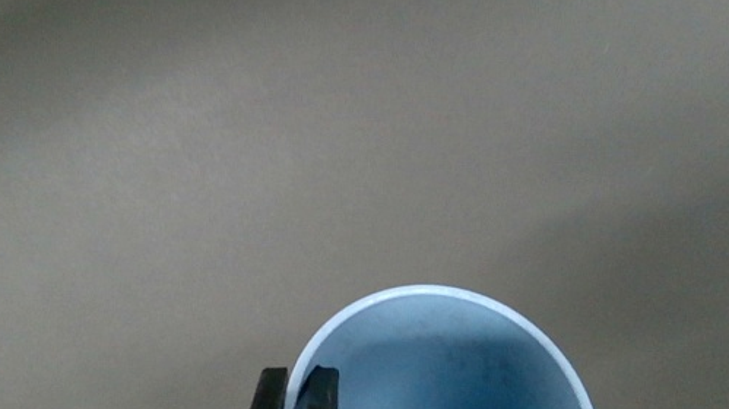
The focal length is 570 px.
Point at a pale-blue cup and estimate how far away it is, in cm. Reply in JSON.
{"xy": [463, 403], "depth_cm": 18.9}
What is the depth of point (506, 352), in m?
0.164
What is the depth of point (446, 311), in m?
0.169
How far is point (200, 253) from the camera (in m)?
0.444
